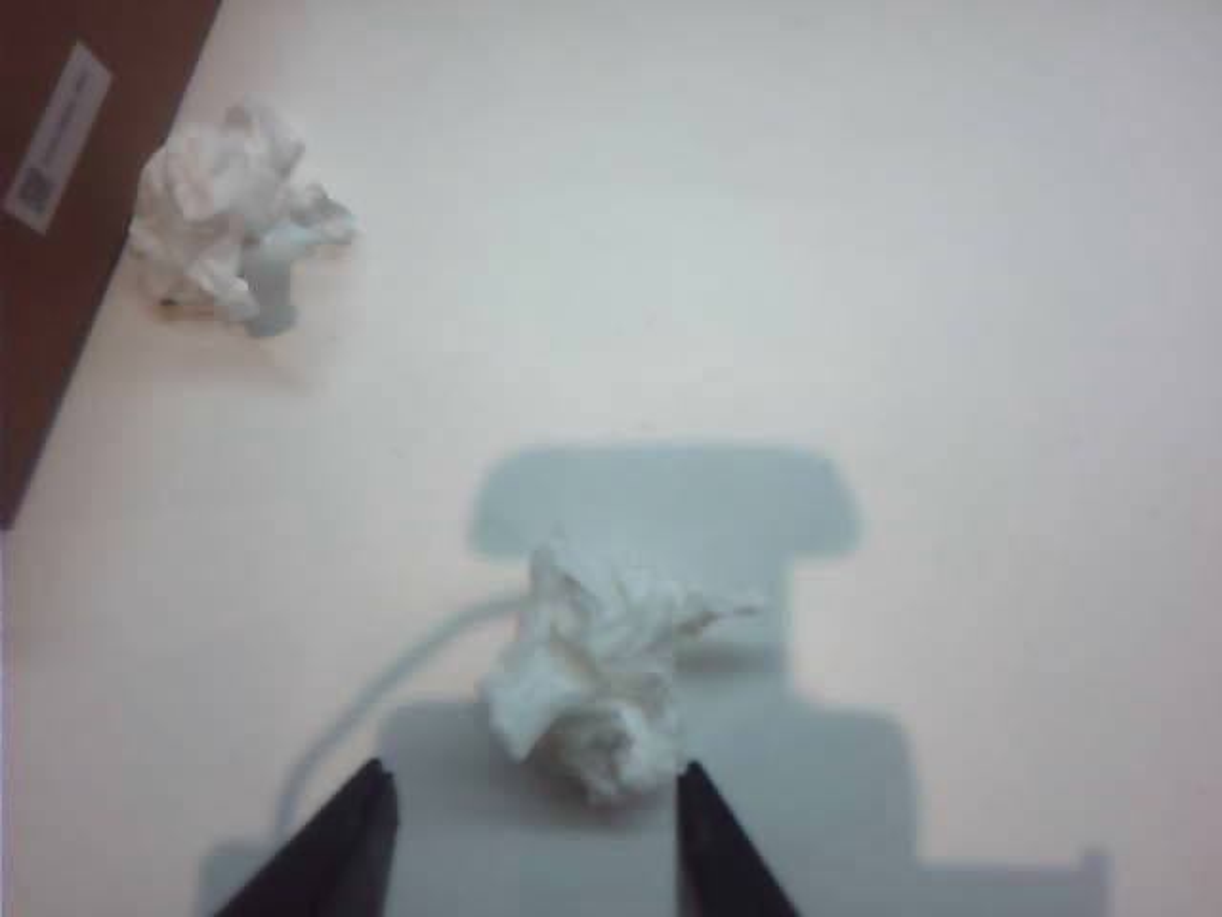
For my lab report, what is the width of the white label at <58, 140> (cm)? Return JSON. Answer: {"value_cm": 1.1}
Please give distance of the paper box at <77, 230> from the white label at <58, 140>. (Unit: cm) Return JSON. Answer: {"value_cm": 2.1}
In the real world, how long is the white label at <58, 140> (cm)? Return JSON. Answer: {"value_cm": 4.1}
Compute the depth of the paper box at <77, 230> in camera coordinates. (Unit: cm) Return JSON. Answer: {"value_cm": 20.4}
